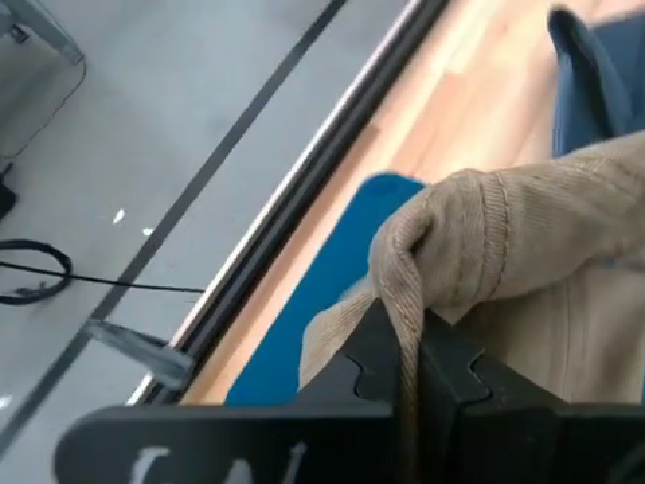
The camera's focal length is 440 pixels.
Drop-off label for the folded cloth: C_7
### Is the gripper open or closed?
The gripper is closed, pinching a fold of fabric.

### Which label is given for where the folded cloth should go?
The folded cloth should go to C_7.

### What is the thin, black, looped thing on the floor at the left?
It looks like a cable.

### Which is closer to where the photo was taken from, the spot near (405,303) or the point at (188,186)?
Comparing the spot near (405,303) with the point at (188,186), the nearer to the camera is the spot near (405,303).

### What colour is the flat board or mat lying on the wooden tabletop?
Blue

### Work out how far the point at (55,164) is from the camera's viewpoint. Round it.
In this image, the depth of the point at (55,164) is roughly 204 centimeters.

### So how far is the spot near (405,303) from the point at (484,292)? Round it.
The direct distance between the spot near (405,303) and the point at (484,292) works out to 3 centimeters.

